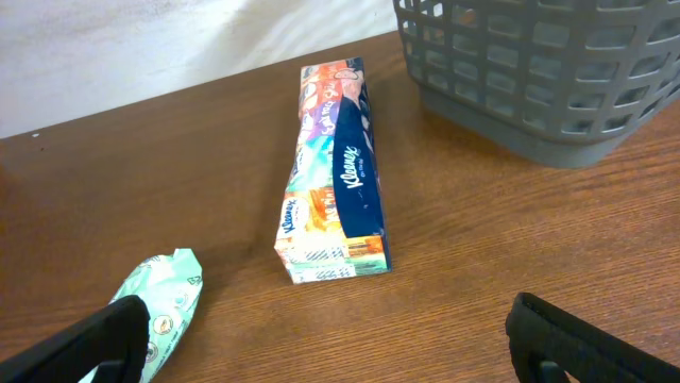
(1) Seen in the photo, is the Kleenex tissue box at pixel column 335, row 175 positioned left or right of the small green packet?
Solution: Right.
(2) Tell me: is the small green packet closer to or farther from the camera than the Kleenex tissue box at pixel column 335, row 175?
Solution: Closer.
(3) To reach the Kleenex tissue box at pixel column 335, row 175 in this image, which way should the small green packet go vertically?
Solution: Up.
